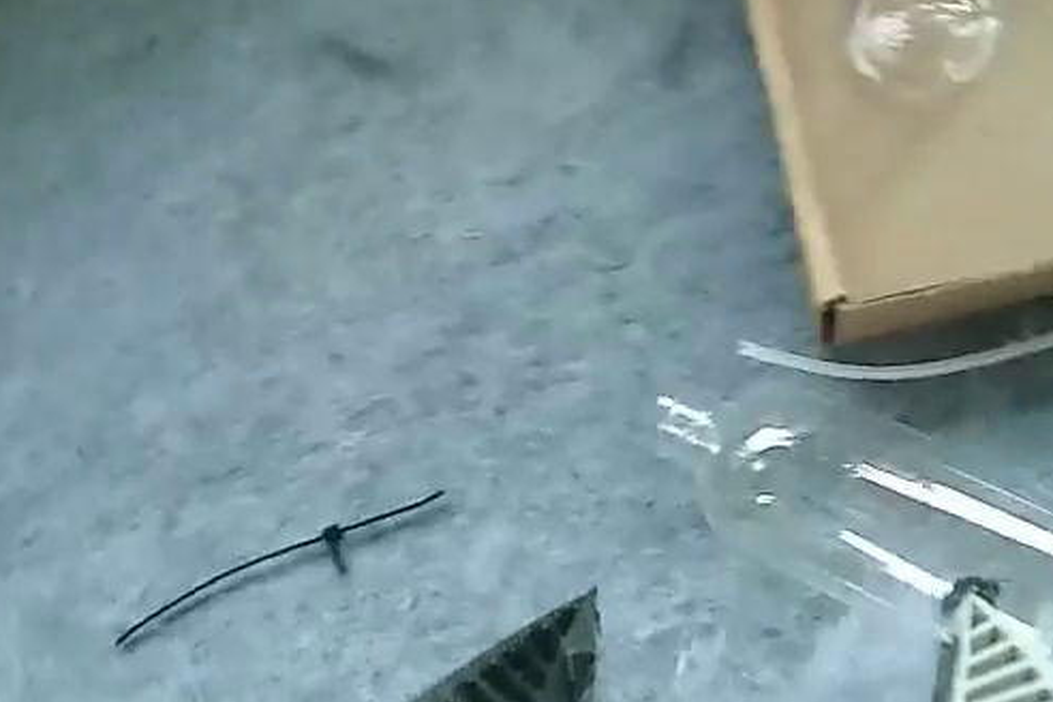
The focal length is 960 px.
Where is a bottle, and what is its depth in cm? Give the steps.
Location: (829, 491)
Edges: (852, 601), (933, 441)
Size in the image = √((933 - 852)² + (601 - 441)²) = 179 px
Physical size ≈ 4.4 cm
Distance from the camera = focal length × physical size / size in the image = 960 × 4.4 / 179 = 23.6 cm
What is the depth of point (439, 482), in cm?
26.4
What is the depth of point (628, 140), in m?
0.26
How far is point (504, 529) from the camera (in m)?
0.26
